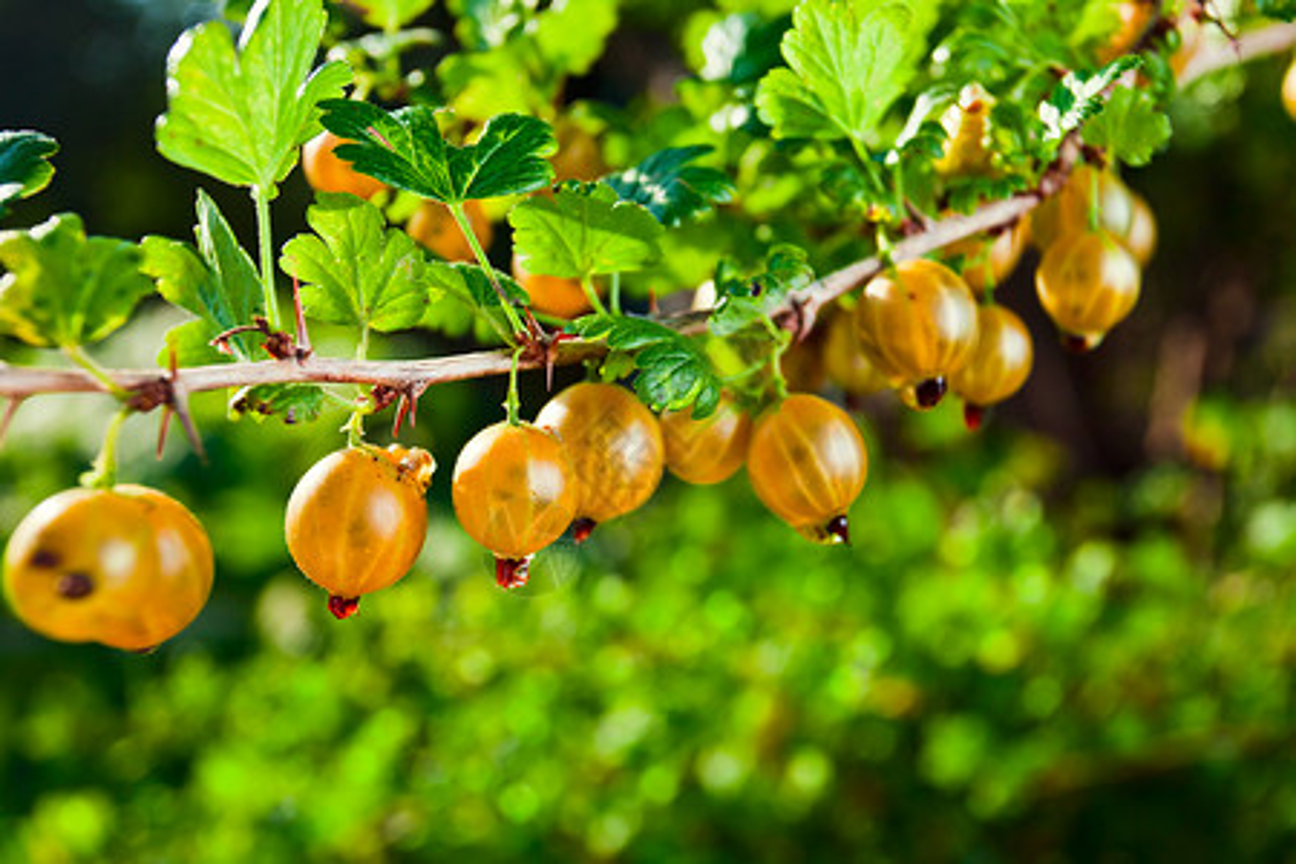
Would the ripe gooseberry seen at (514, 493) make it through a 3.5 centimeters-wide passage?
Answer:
yes
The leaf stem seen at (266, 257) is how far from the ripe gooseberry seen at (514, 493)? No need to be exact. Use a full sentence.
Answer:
The real-world distance between the ripe gooseberry seen at (514, 493) and the leaf stem seen at (266, 257) is approximately 4 centimeters.
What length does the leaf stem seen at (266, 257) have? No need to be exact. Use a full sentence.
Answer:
The object referred to as the leaf stem seen at (266, 257) is roughly 2 centimeters long.
